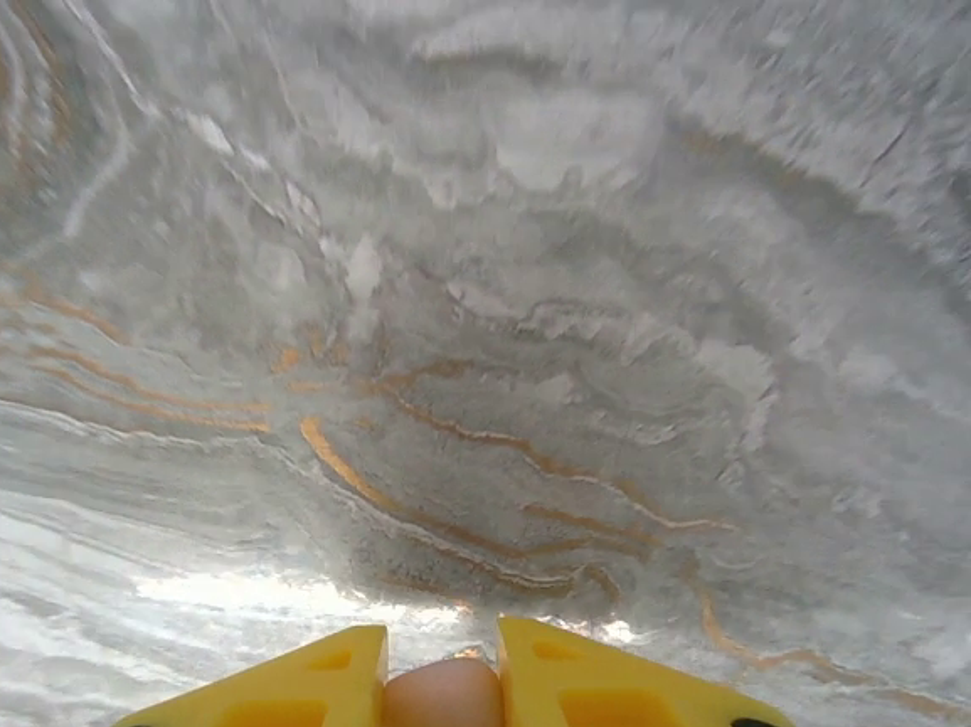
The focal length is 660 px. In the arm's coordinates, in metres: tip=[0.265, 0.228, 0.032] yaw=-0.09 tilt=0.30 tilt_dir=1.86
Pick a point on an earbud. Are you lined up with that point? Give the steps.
Earbud: pixel (441, 712)
Where the gripper would land: (442, 653)
Gap right in the picture ≈ 0.000 m
Gap up in the picture ≈ -0.005 m
Picture right, in the arm's axes = (cos(yaw), sin(yaw)) = (cos(-0.09), sin(-0.09)) = (0.996, -0.090)
Picture up, in the arm's axes = (-sin(yaw), cos(yaw)) = (0.090, 0.996)
Move = gap right × picture right + gap up × picture up = 0.000 × (0.996, -0.090) + (-0.005) × (0.090, 0.996) = (0.000, -0.005) m
New position = tip + move = (0.265, 0.228) + (0.000, -0.005) = (0.265, 0.223) m
Length of the move = √(0.000² + (-0.005)²) = 0.005 m
Lined up (within 0.02 m)? 0.005 < 0.02, so yes
